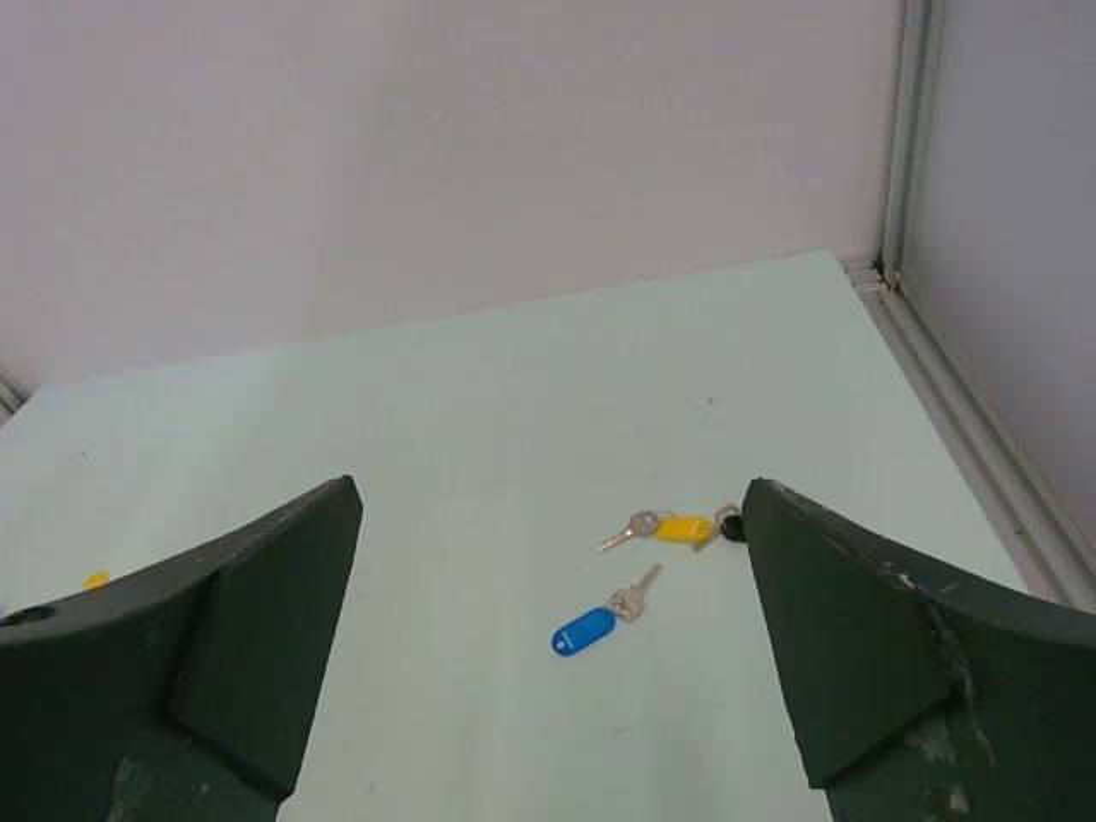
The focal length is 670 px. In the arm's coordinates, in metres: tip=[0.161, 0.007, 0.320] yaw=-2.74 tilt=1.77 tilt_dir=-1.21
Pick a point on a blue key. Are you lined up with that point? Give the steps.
Blue key: pixel (583, 632)
Spot straight below the gripper: below the picture
Error right in the picture ≈ -0.053 m
Error up in the picture ≈ 0.163 m
Picture right, in the arm's axes = (cos(yaw), sin(yaw)) = (cos(-2.74), sin(-2.74)) = (-0.920, -0.391)
Picture up, in the arm's axes = (-sin(yaw), cos(yaw)) = (0.391, -0.920)
Move = error right * picture right + error up * picture up = -0.053 * (-0.920, -0.391) + 0.163 * (0.391, -0.920) = (0.112, -0.129) m
Goal = tip + move = (0.161, 0.007) + (0.112, -0.129) = (0.273, -0.122) m
Distance to move = sqrt(0.112^2 + (-0.129)^2) = 0.171 m
Lined up (within 0.02 m)? 0.171 >= 0.02, so no
